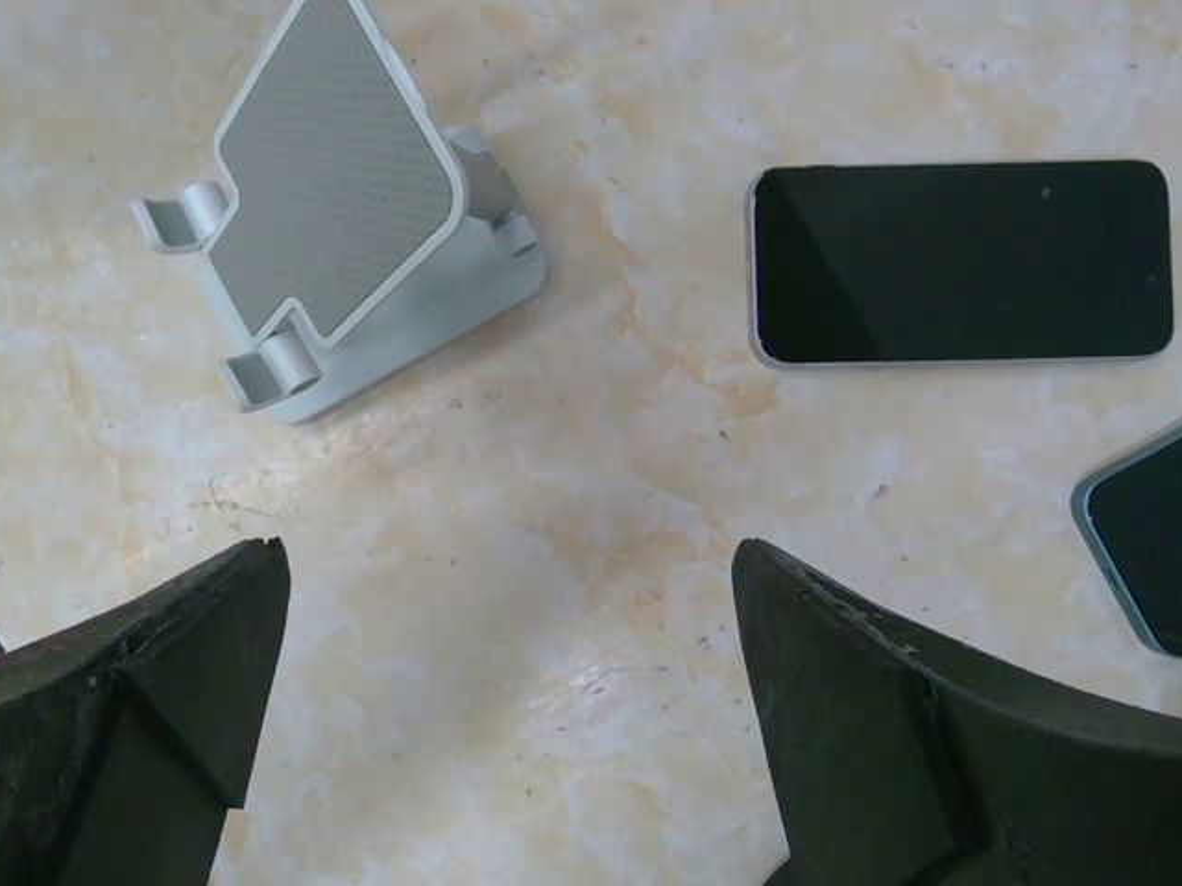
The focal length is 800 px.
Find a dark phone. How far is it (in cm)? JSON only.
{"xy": [924, 263], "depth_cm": 27.9}
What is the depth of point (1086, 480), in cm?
28.4
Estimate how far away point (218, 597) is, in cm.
11.7
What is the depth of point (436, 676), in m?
0.28
